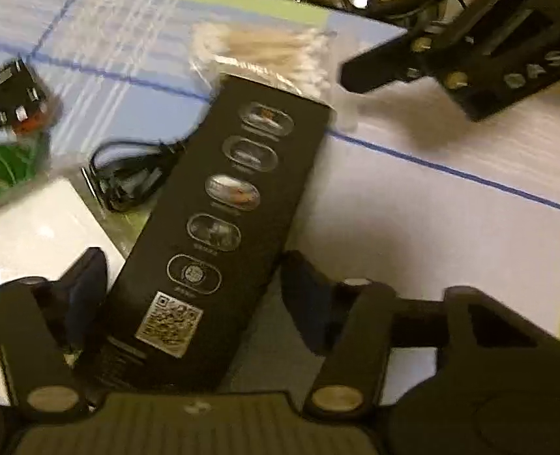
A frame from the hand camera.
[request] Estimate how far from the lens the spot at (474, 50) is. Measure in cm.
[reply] Depth: 15.3 centimeters.
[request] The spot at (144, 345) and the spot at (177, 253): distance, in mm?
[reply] It's about 31 millimeters.
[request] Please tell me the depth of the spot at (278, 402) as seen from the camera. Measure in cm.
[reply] Estimated at 6.6 centimeters.
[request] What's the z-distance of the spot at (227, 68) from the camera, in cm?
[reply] Close to 24.7 centimeters.
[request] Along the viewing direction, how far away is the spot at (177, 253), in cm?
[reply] I'd estimate 14.7 centimeters.
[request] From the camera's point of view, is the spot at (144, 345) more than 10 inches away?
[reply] No
